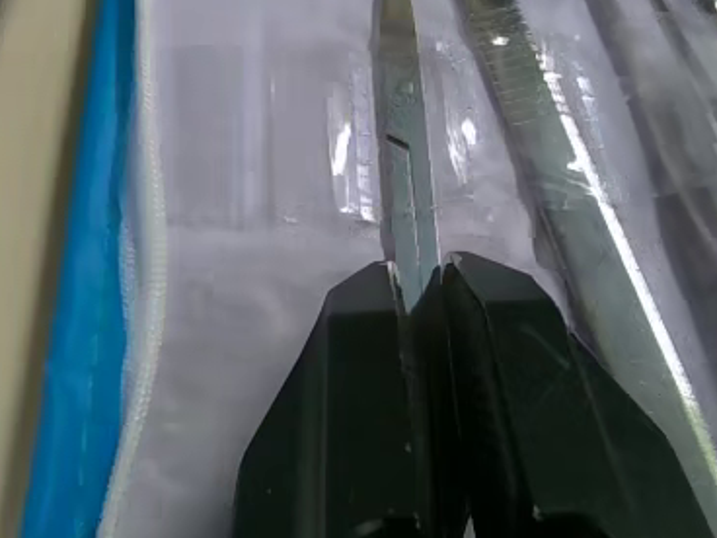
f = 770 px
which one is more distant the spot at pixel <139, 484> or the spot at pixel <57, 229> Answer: The spot at pixel <57, 229>.
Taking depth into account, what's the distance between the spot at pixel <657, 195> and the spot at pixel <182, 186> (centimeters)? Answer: Roughly 6.9 centimeters.
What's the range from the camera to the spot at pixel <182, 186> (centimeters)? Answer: Roughly 11.2 centimeters.
